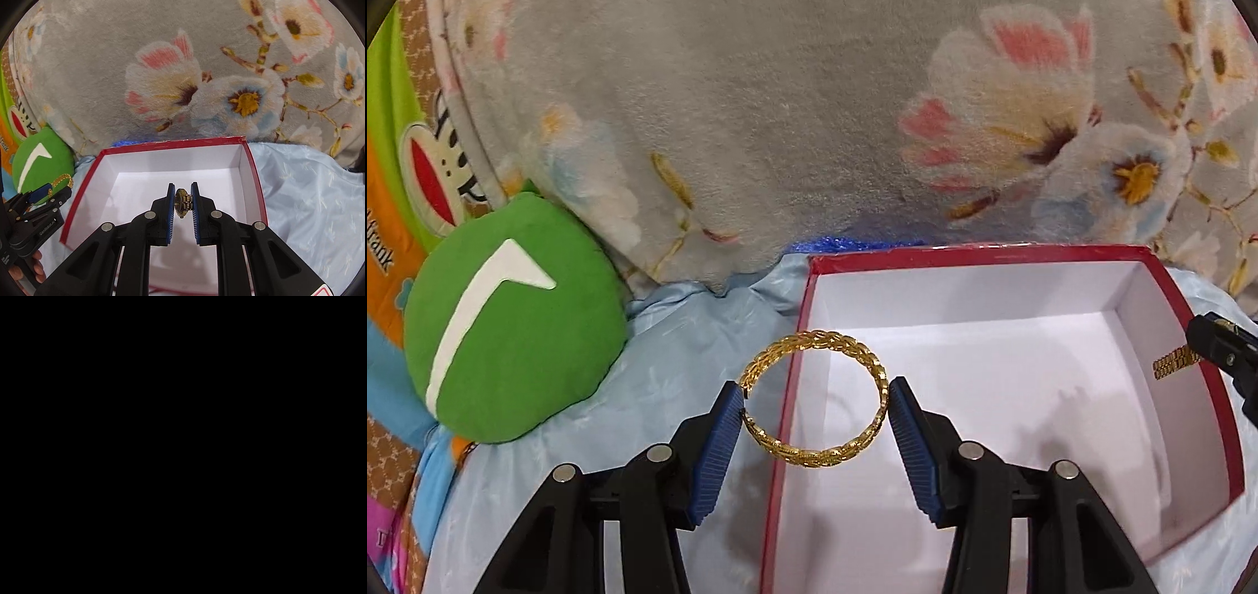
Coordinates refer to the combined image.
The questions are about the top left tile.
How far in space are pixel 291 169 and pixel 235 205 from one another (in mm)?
151

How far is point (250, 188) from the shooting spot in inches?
8.11

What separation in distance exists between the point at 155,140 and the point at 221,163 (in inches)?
7.49

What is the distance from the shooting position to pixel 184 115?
1.013ft

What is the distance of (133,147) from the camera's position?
0.292 meters

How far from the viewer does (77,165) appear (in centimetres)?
46.3

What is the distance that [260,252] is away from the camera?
44mm

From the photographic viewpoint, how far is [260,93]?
232mm

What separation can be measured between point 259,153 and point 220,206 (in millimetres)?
153

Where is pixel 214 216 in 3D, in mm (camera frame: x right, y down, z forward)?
(17, 35, 71)

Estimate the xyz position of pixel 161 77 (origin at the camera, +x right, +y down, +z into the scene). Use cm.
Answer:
(-4.1, -14.3, 23.9)

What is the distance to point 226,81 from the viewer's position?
0.230m

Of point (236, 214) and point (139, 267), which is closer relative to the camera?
point (139, 267)

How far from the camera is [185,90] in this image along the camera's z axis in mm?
257

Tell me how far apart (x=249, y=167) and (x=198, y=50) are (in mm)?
215

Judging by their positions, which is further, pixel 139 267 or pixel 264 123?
pixel 264 123

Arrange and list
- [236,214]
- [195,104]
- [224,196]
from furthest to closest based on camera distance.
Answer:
[195,104], [224,196], [236,214]
